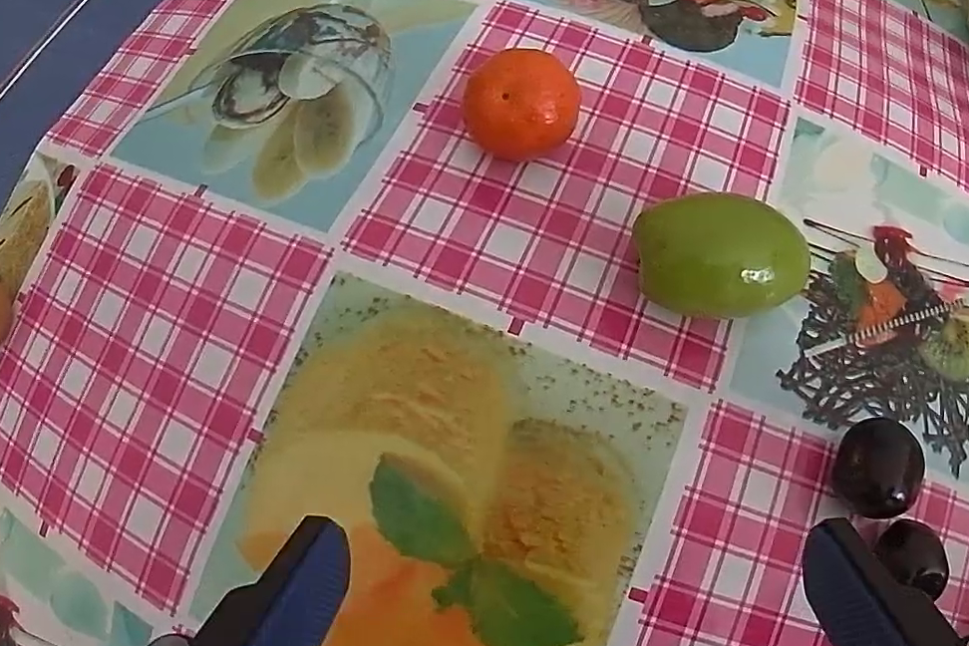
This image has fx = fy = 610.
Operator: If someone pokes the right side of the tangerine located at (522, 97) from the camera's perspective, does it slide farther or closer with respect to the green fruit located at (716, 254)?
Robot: Farther
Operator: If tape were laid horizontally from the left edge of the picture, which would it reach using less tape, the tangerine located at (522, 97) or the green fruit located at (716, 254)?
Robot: The tangerine
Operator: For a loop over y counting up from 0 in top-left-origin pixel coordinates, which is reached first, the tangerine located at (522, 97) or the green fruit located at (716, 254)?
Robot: The tangerine
